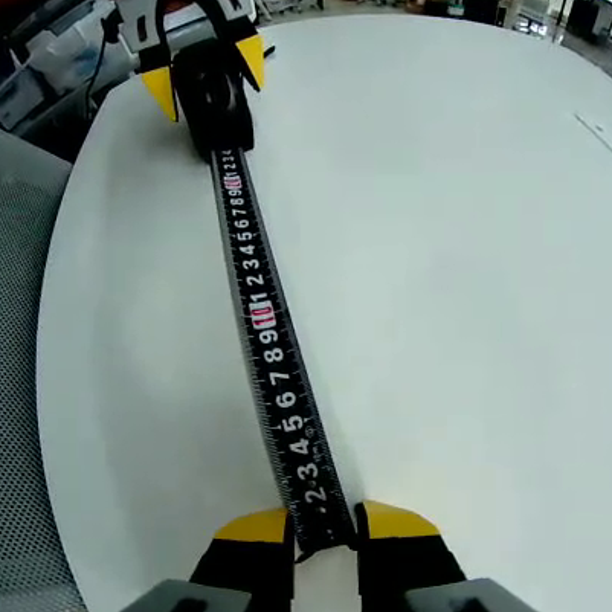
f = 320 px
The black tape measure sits 4.6 inches from the camera.
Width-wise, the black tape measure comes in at 0.9 inches.
